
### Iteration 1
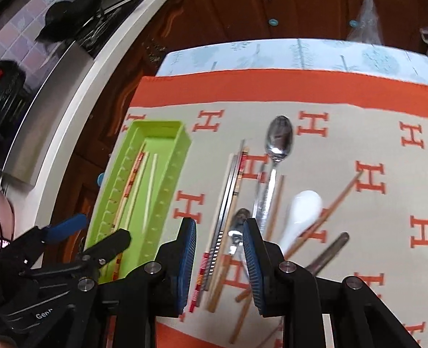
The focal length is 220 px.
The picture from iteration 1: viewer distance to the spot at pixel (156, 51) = 63.4 cm
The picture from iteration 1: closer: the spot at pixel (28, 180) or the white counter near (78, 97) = The spot at pixel (28, 180)

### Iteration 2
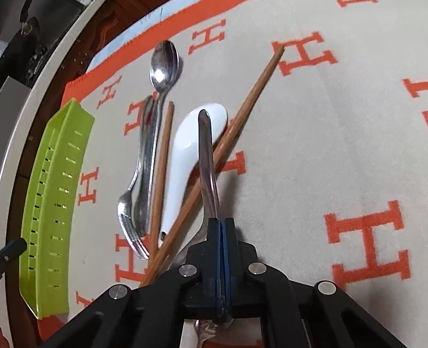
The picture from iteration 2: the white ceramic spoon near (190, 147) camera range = 15.2 cm

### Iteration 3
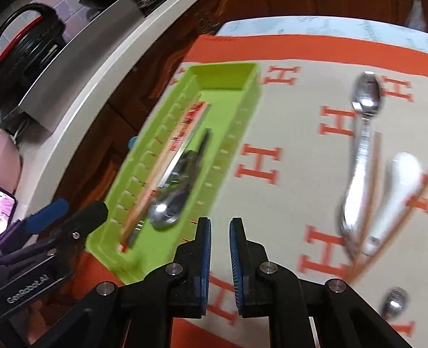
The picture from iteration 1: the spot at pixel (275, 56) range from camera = 39.5 cm
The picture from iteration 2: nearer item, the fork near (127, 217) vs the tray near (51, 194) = The fork
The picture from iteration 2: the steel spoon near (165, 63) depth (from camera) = 20.9 cm
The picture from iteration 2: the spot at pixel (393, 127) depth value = 10.1 cm
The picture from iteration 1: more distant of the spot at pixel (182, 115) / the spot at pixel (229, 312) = The spot at pixel (182, 115)
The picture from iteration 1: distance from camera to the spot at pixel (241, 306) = 24.9 cm
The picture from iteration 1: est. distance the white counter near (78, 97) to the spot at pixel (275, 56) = 44.7 cm
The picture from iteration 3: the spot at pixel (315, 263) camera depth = 17.4 cm
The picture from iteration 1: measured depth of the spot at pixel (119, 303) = 6.1 cm
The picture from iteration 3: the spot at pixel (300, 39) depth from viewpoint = 31.9 cm
